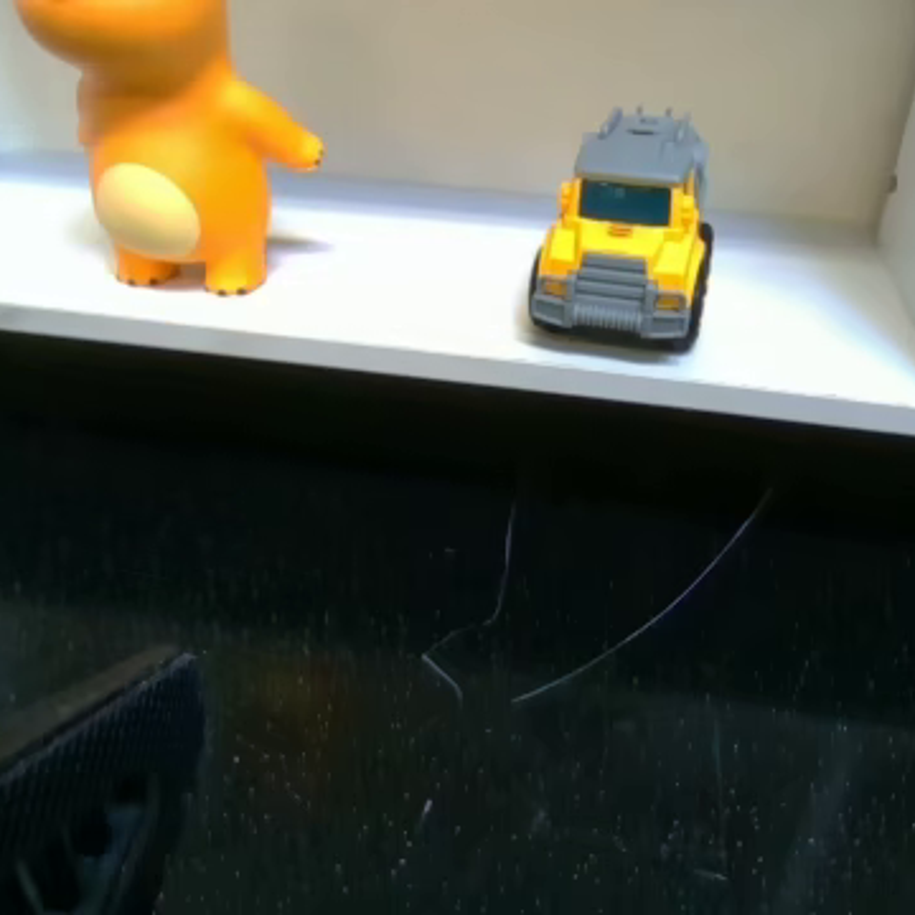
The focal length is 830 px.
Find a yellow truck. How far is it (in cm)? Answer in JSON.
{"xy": [623, 232], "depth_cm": 28.4}
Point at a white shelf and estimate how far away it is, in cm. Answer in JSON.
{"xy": [395, 321], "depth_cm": 32.3}
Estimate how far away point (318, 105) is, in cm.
45.1
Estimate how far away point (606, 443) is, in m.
0.424
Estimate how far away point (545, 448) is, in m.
0.417
